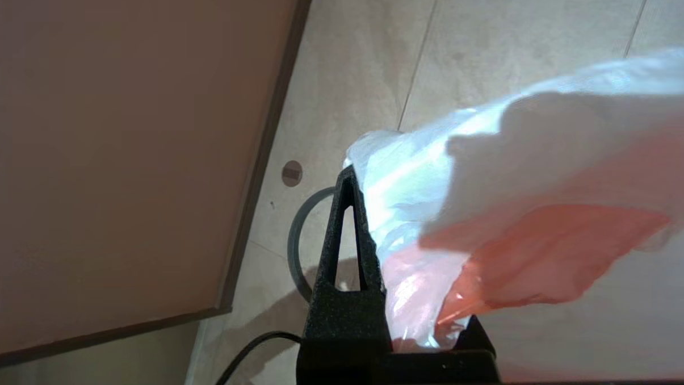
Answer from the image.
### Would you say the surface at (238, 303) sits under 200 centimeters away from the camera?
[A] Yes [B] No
A

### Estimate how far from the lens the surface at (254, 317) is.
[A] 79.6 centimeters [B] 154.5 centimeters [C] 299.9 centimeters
A

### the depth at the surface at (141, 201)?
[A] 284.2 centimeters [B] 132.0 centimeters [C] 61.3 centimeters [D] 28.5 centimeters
C

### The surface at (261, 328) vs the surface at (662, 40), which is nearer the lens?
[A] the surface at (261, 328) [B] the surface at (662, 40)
B

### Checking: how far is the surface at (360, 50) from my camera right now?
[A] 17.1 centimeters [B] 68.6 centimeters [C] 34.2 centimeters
B

